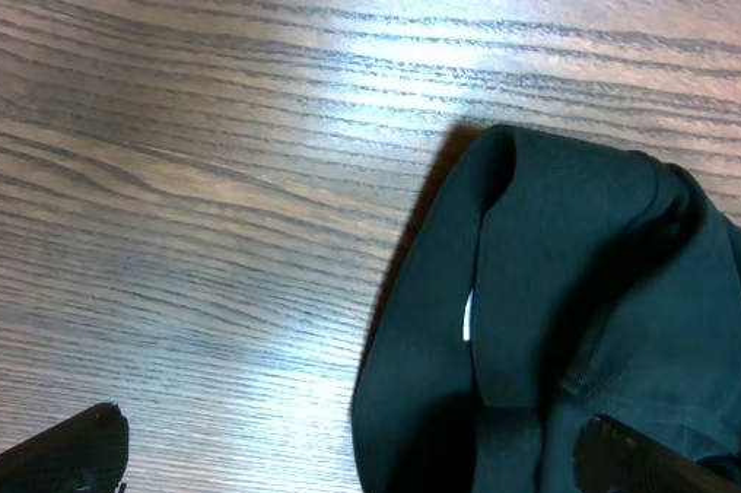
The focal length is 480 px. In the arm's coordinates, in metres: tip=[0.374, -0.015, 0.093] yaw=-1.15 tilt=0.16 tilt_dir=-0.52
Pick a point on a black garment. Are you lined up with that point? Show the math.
Black garment: pixel (646, 315)
Where the gripper would land: (319, 259)
Offset right in the image ≈ 0.126 m
Offset up in the image ≈ -0.018 m
Image right, in the arm's axes = (cos(yaw), sin(yaw)) = (cos(-1.15), sin(-1.15)) = (0.408, -0.913)
Image up, in the arm's axes = (-sin(yaw), cos(yaw)) = (0.913, 0.408)
Move = offset right × image right + offset up × image up = 0.126 × (0.408, -0.913) + (-0.018) × (0.913, 0.408) = (0.035, -0.122) m
Goal = tip + move = (0.374, -0.015) + (0.035, -0.122) = (0.409, -0.137) m
Distance to move = √(0.035² + (-0.122)²) = 0.127 m
Lined up (within 0.02 m)? 0.127 ≥ 0.02, so no
